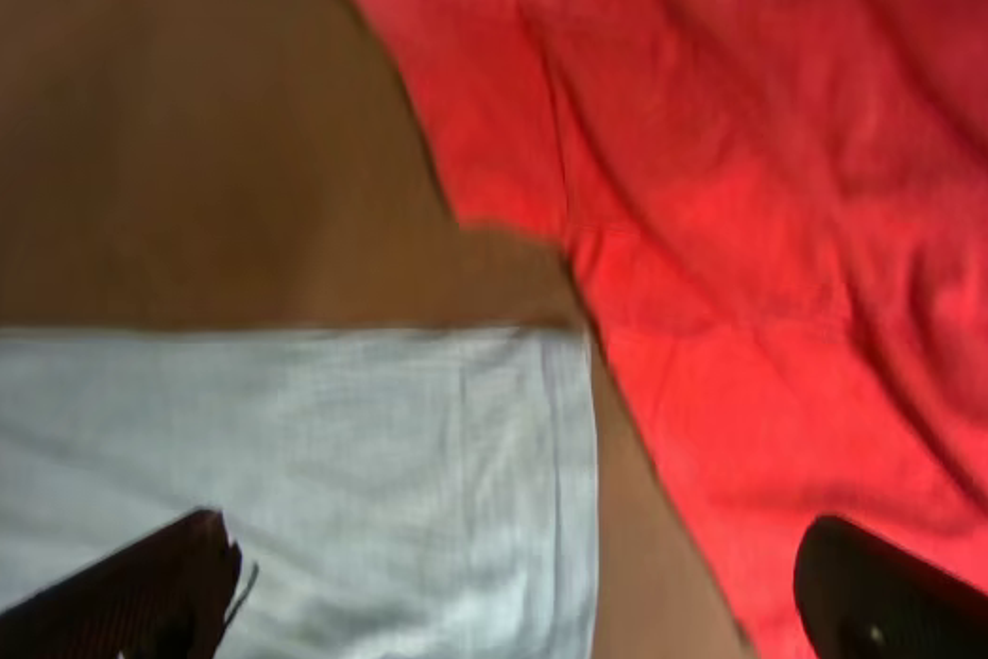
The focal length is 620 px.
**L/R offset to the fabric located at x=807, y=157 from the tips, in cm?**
right 14.1

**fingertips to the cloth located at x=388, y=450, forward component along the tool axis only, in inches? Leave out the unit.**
7.5

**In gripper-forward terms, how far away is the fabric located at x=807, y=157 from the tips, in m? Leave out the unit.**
0.233

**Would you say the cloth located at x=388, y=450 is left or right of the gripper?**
left

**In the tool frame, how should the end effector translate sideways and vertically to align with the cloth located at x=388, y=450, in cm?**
left 6.7 and down 12.5

